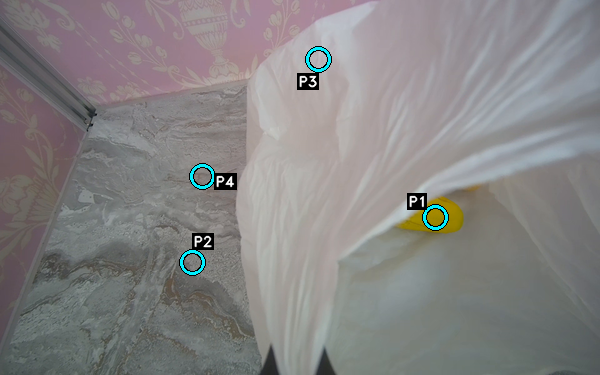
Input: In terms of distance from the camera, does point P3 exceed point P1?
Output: no
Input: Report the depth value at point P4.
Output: 35.1 centimeters
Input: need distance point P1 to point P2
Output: 31.6 centimeters
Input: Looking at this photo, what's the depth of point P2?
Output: 28.7 centimeters
